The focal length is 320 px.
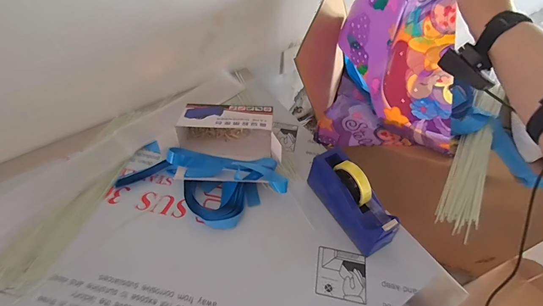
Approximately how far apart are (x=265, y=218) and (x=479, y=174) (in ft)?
1.509

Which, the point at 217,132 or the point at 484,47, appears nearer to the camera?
the point at 484,47

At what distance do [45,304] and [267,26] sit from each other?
2.689 ft

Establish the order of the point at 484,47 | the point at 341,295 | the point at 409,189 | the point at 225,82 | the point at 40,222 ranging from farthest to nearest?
the point at 409,189
the point at 225,82
the point at 40,222
the point at 341,295
the point at 484,47

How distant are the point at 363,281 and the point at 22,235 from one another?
2.198 feet

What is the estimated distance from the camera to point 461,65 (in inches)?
16.42

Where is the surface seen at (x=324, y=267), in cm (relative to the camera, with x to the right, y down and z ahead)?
(10.1, 21.7, 60.1)

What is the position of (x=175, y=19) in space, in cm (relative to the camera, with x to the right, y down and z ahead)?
(-23.0, -31.9, 75.4)

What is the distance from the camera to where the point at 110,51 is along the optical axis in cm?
72.0

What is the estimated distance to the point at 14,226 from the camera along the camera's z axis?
64.2cm

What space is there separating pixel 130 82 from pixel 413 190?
0.900 m

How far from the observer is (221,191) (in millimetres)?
696

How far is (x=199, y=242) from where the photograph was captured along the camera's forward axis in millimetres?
619

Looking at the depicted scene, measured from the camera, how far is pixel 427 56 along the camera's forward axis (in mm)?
571

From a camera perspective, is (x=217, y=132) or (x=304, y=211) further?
(x=217, y=132)

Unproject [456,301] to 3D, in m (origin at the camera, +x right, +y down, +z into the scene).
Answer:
(0.339, 0.272, 0.578)

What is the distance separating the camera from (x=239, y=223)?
0.638 meters

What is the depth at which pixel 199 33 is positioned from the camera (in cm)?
80.4

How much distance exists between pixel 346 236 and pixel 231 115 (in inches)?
14.07

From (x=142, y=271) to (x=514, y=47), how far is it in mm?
660

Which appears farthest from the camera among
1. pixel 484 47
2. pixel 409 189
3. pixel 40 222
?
pixel 409 189

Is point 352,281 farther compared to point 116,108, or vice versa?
point 116,108

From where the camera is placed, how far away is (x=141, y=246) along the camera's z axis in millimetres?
621
